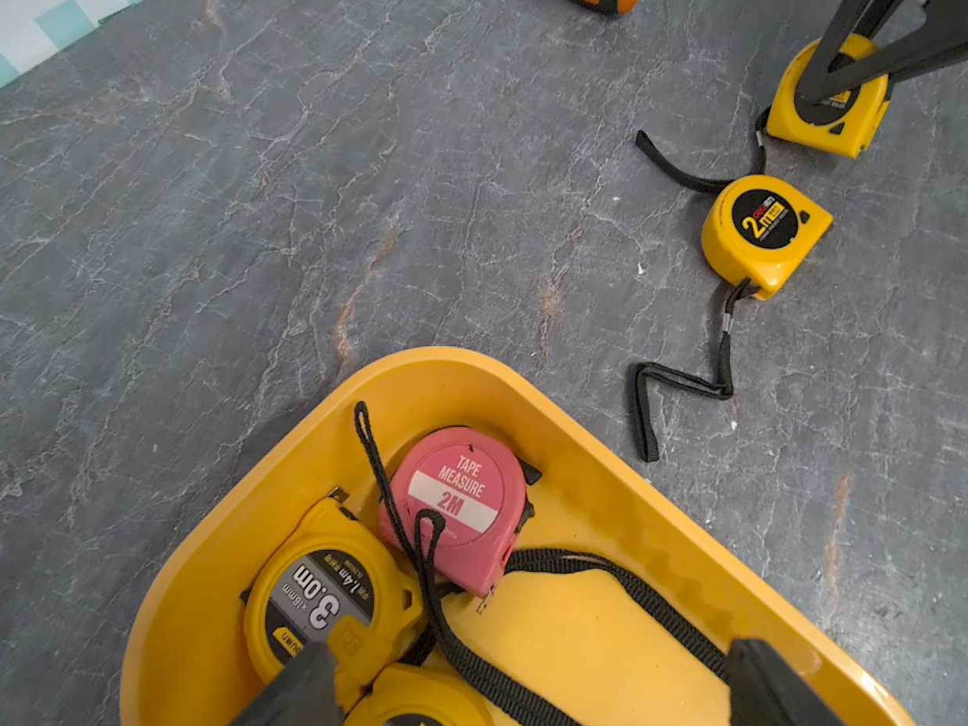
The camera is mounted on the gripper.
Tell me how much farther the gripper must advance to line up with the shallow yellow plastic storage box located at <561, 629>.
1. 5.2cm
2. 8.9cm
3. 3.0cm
2
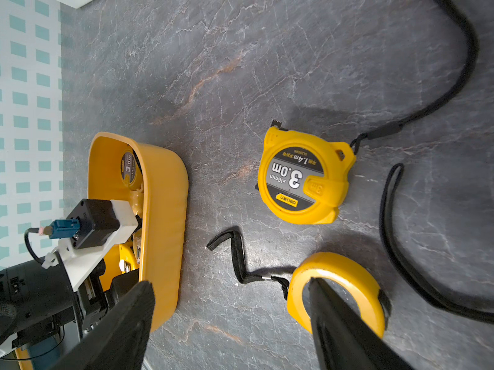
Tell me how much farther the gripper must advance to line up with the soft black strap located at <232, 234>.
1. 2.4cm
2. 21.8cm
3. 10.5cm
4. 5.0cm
3
